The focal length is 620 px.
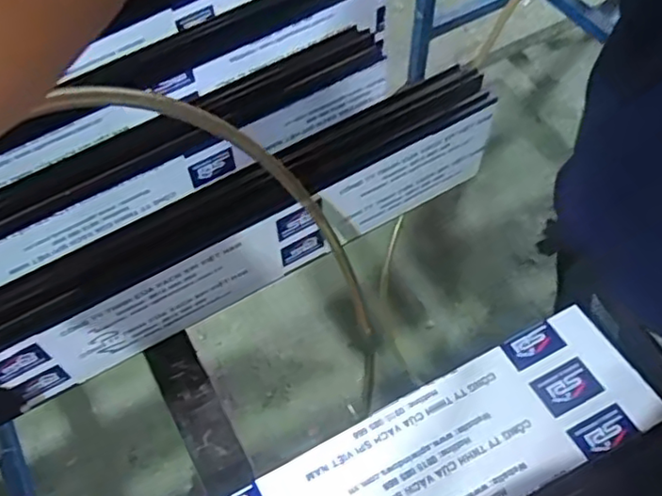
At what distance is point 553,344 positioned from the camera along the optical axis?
46.9 cm

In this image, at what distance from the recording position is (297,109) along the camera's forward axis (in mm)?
565

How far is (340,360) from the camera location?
4.805ft

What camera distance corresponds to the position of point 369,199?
54.9 cm

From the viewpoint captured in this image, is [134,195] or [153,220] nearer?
[153,220]

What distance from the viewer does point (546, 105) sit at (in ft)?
6.35

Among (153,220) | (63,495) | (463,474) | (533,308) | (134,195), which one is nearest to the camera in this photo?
(463,474)

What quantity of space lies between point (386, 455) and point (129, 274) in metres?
0.23

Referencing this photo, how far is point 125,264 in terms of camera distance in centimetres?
45.5

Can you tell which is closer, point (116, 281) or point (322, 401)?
point (116, 281)

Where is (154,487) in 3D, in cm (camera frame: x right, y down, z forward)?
(-38.2, 52.0, 128.1)

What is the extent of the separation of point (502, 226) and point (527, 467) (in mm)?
1277

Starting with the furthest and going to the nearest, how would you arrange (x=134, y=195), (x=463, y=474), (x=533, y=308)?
(x=533, y=308) → (x=134, y=195) → (x=463, y=474)

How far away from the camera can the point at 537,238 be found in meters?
1.63

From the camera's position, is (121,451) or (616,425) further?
(121,451)

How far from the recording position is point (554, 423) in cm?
43.6

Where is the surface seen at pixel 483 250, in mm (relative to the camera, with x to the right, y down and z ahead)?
(382, 11, 1603)

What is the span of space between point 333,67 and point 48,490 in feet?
3.81

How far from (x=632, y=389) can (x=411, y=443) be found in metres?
0.16

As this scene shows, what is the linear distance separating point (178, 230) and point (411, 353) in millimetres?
1061

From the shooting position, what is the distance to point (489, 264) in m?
1.59

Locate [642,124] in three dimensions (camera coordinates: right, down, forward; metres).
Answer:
(0.159, -0.062, 0.338)

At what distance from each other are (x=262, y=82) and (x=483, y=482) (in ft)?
1.22
